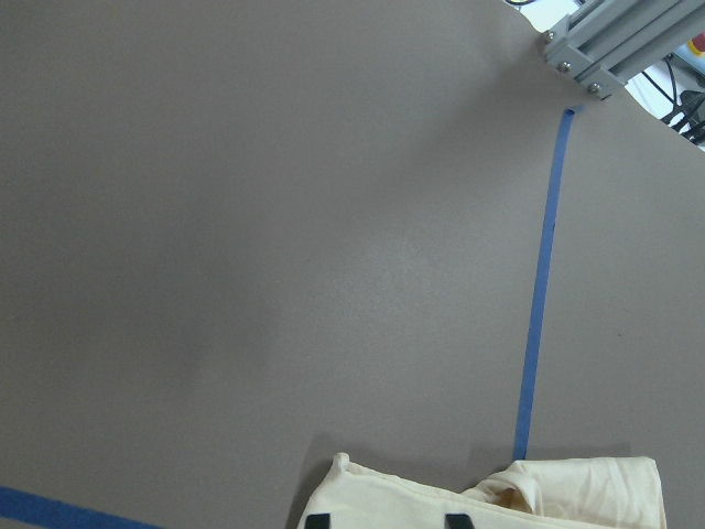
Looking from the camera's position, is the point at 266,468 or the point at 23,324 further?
the point at 266,468

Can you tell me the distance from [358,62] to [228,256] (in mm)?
157

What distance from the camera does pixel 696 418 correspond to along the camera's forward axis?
36.9 centimetres

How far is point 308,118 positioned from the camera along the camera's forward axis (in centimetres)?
29.8

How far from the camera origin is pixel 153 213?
246 millimetres

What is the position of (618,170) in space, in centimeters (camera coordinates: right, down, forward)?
(21.2, -7.8, 40.9)

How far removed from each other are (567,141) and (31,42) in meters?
0.350

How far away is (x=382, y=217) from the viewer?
11.87 inches

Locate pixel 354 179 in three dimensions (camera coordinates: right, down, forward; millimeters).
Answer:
(1, -52, 300)

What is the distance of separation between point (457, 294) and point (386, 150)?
99 mm

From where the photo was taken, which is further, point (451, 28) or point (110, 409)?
point (451, 28)

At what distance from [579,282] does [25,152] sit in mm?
335

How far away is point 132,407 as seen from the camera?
0.220 m

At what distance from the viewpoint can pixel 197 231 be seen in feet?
0.831

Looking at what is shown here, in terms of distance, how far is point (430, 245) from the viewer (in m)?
0.310

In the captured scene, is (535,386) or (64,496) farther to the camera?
(535,386)

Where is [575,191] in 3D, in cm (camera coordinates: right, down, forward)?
(16.5, -5.7, 38.0)

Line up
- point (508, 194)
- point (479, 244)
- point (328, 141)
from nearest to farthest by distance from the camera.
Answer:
point (328, 141) → point (479, 244) → point (508, 194)

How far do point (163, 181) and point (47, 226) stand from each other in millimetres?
55

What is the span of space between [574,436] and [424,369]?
0.371 ft

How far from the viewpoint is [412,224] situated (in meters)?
0.309

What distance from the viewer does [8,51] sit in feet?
0.781

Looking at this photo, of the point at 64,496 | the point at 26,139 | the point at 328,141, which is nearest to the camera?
the point at 64,496
